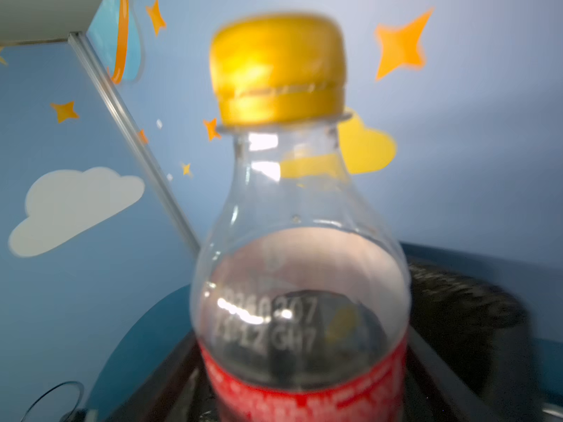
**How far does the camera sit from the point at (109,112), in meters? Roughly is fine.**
0.69

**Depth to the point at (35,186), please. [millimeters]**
602

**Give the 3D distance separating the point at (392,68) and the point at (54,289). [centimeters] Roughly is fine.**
86

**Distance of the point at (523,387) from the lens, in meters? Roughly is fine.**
0.20

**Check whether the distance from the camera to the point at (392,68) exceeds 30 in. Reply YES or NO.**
NO

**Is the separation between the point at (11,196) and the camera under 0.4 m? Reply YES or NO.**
NO

